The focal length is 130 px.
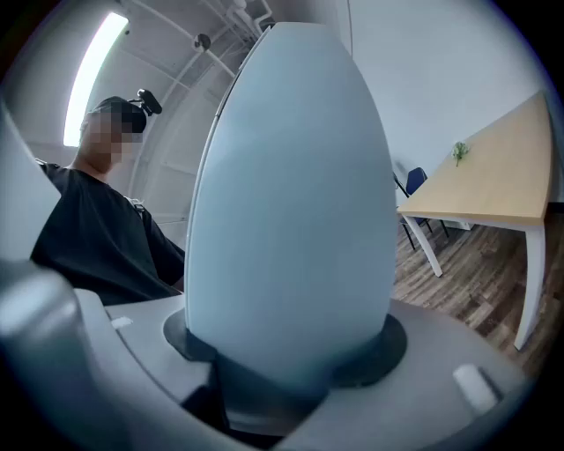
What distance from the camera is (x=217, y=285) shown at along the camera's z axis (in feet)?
0.19

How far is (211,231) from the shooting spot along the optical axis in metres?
0.06

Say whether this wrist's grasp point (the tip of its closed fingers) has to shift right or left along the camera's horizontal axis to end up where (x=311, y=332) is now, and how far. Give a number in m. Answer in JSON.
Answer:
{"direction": "right", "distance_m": 0.022}

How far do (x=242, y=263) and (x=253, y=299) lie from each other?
18mm

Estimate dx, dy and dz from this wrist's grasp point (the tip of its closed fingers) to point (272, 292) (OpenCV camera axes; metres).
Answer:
(0.003, -0.022, -0.050)

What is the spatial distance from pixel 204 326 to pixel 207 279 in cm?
3.0

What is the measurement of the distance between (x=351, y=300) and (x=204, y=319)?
0.255 ft

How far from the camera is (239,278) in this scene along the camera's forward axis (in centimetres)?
5.8

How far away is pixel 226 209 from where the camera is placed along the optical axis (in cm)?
6.2

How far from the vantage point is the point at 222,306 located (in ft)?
0.19

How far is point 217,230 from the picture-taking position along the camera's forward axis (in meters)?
0.06

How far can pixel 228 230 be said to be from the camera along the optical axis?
0.06m

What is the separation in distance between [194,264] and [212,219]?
2.6 centimetres

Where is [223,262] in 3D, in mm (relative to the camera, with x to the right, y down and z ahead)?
(-28, 18, 60)

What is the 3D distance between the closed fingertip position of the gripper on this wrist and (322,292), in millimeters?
61

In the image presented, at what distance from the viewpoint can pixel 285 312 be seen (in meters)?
0.06

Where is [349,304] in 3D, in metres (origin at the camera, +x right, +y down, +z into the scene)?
(0.033, 0.039, 0.054)

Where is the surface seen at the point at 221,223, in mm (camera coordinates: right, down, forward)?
(-29, 0, 61)

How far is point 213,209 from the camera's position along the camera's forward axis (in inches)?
2.46

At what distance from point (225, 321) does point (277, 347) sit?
0.03m

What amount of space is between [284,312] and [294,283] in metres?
0.02
